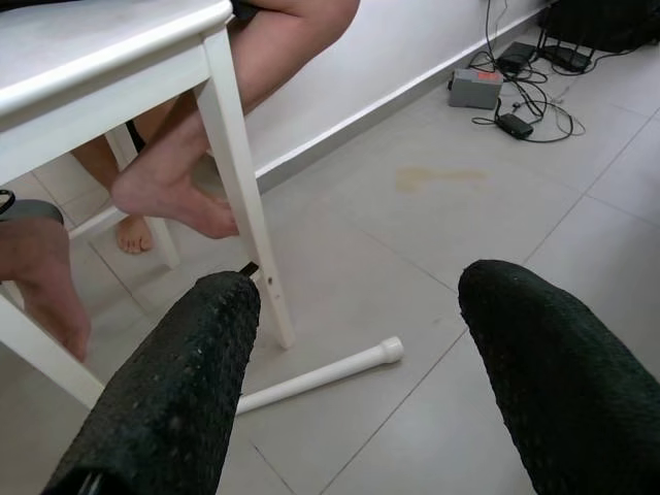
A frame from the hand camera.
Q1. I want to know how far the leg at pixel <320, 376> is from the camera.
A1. 82.0 centimeters

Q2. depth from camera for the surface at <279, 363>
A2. 86.5 centimeters

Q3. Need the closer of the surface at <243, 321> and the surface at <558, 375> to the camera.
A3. the surface at <558, 375>

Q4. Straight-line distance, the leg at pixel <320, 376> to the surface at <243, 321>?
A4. 76.8 centimeters

